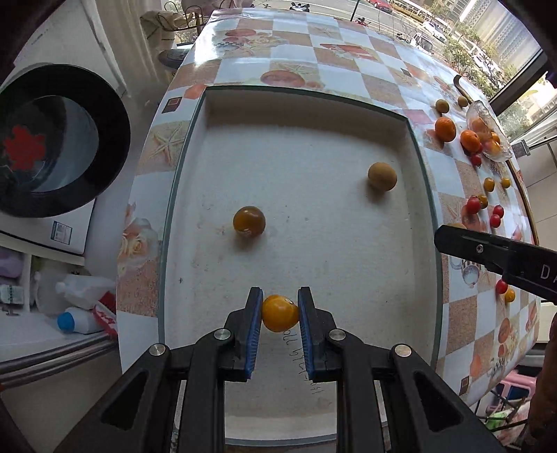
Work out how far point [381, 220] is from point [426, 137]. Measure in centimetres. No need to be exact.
17 centimetres
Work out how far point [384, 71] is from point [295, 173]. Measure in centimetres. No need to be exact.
28 centimetres
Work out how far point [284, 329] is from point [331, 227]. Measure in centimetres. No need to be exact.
9 centimetres
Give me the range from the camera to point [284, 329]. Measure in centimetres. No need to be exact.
11 centimetres
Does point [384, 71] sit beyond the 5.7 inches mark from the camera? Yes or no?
yes
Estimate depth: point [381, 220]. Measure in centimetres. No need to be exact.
18 centimetres
